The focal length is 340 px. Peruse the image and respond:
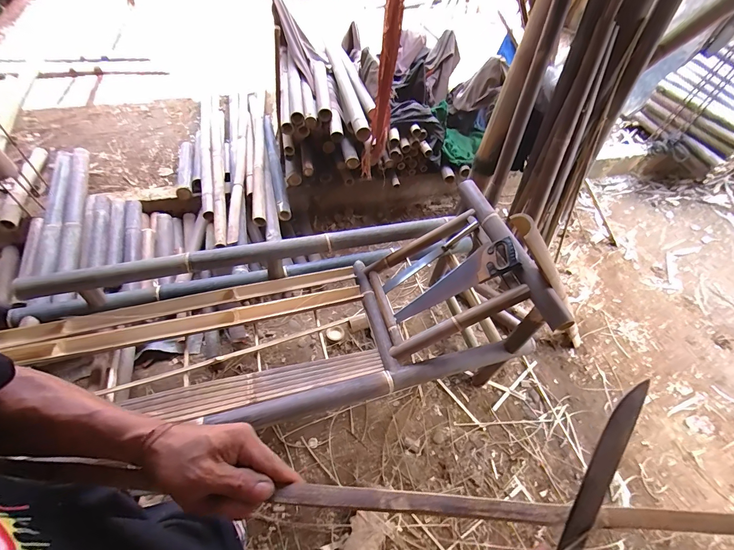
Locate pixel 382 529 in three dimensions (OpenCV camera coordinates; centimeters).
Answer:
(5.1, 82.4, 110.7)

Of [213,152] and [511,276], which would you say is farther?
[213,152]

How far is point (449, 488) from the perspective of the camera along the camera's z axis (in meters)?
1.22

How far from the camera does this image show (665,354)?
1627 millimetres

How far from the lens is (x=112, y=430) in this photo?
30.3 centimetres

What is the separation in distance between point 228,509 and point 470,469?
1203 mm

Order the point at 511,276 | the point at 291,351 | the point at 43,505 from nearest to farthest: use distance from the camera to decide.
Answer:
1. the point at 43,505
2. the point at 511,276
3. the point at 291,351

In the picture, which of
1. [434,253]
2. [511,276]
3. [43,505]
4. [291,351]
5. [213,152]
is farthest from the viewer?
[213,152]

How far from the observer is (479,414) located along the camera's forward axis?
1.38 meters

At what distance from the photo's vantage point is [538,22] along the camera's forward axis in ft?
3.85

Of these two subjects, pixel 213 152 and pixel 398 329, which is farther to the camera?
pixel 213 152

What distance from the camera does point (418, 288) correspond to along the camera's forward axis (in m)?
1.74

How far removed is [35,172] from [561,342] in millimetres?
2483

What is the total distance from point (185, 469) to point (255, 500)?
0.07 m

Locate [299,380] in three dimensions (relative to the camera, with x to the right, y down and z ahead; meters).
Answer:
(-0.219, 0.342, 1.104)

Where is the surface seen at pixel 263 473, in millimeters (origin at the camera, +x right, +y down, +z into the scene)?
(-94, 179, 309)

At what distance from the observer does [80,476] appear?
0.32 metres

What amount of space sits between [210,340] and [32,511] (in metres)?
1.20

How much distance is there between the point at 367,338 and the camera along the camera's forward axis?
1553mm

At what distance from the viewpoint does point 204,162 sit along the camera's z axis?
168.7cm

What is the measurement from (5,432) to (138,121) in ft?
6.94

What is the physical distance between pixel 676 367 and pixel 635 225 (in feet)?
3.35

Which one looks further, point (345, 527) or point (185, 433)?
point (345, 527)
